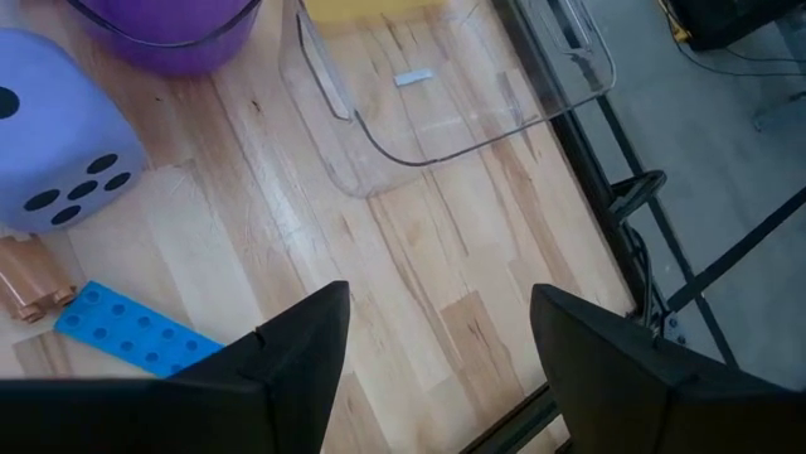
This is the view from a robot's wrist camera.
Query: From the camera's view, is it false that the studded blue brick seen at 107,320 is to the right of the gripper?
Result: yes
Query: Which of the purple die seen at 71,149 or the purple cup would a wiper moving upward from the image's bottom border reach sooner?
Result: the purple die
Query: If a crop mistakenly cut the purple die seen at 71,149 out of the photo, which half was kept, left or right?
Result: right
